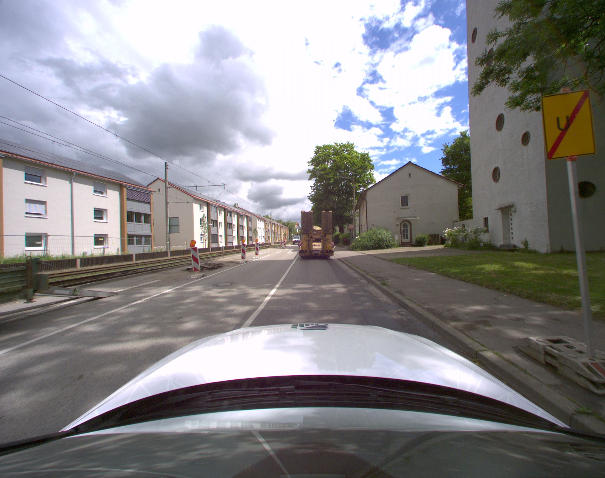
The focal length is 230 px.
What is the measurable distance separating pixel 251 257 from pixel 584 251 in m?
19.2

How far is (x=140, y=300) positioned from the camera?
5844 mm

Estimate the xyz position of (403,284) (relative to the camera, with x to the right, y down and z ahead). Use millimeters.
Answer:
(2814, 1349, 6581)

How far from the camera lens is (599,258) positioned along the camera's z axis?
24.8 feet

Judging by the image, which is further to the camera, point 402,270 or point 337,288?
point 402,270

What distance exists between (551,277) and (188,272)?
12923 millimetres

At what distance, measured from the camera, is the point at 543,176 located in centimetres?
1042

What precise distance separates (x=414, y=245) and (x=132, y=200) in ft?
103

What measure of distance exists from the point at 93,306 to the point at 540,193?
17.5 m

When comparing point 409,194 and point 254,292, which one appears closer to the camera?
point 254,292

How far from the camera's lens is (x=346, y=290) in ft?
21.6

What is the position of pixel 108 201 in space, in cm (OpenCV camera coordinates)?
(-2072, -370, 2361)

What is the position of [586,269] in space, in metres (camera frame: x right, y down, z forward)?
(7.41, 0.83, 6.00)

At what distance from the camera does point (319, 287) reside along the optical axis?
7.07 m

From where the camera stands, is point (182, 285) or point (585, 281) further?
point (182, 285)

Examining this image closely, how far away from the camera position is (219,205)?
44.8 meters

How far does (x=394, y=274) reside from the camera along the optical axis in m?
8.33

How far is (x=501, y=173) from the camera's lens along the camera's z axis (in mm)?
14089

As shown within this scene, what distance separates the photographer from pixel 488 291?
17.5 ft

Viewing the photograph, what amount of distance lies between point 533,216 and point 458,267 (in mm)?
6952

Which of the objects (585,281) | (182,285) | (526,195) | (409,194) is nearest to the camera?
(585,281)

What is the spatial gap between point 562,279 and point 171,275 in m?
13.1

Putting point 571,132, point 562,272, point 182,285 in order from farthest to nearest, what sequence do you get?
point 182,285, point 562,272, point 571,132
